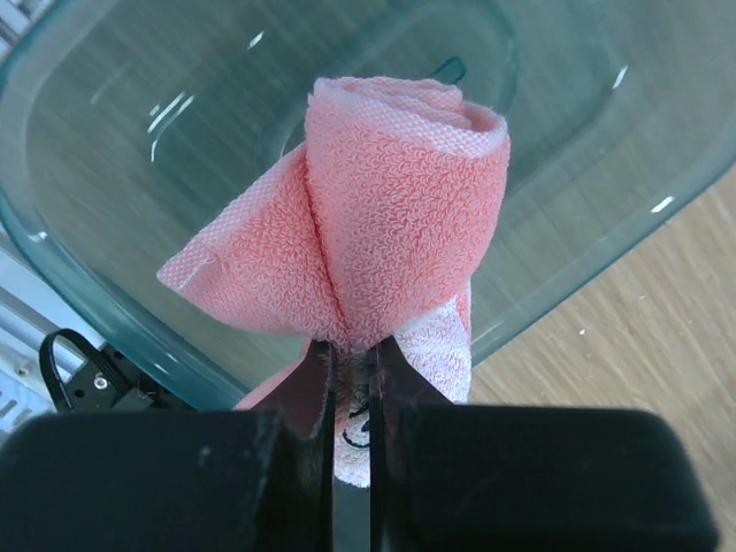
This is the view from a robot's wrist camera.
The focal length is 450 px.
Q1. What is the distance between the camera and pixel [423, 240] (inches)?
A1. About 4.3 inches.

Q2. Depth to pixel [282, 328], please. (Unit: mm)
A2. About 119 millimeters.

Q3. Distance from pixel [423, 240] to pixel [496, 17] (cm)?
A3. About 22.6 centimeters.

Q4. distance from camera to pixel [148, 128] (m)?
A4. About 0.262 meters.

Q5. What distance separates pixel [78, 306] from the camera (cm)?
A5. About 29.0 centimeters.

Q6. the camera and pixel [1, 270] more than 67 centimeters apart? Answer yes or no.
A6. No.

